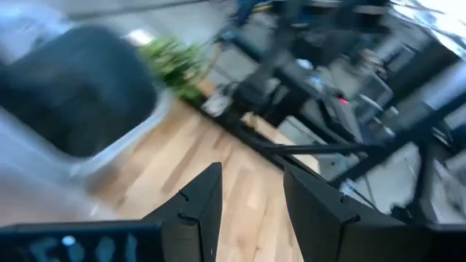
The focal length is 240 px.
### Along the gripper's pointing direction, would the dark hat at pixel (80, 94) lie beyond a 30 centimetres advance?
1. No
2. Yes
1.

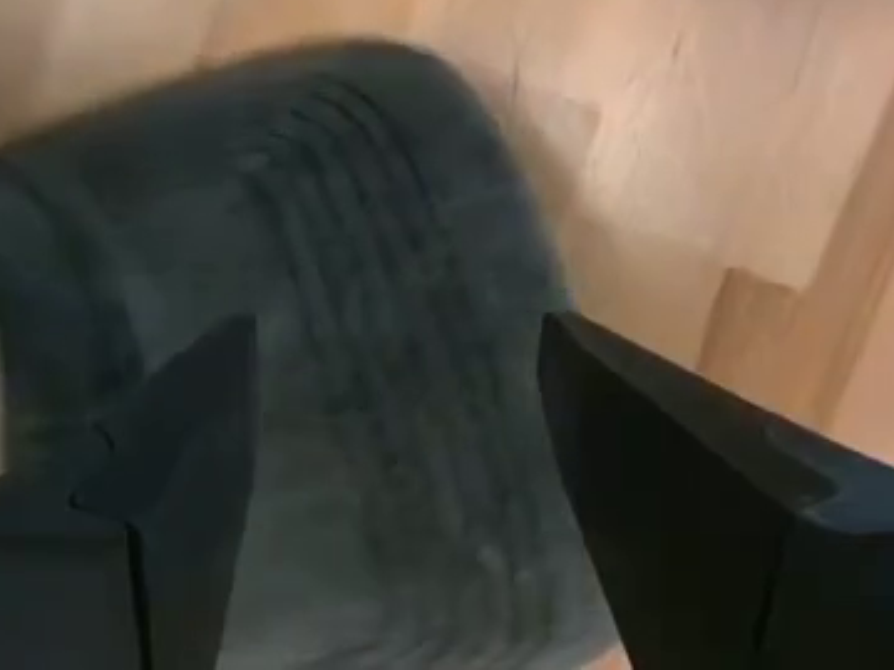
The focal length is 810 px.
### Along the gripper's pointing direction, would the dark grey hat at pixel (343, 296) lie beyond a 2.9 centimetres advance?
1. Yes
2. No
1.

